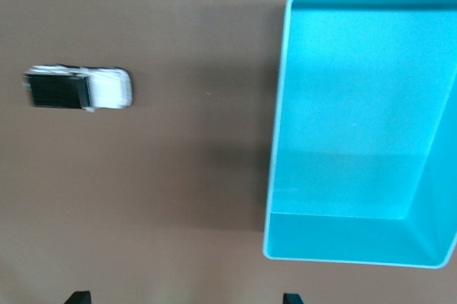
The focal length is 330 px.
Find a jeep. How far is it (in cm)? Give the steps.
Pixel: (80, 88)
Edges: (25, 85), (132, 90)
Apparent span = sqrt((132 - 25)^2 + (90 - 85)^2) = 107 px
Real span ≈ 12.8 cm
Distance from the camera = focal length * real span / apparent span = 330 * 12.8 / 107 = 39.5 cm
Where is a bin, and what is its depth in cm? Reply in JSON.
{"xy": [277, 123], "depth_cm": 35.5}
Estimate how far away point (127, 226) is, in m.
0.56
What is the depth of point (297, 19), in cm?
39.4
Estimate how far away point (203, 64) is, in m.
0.43
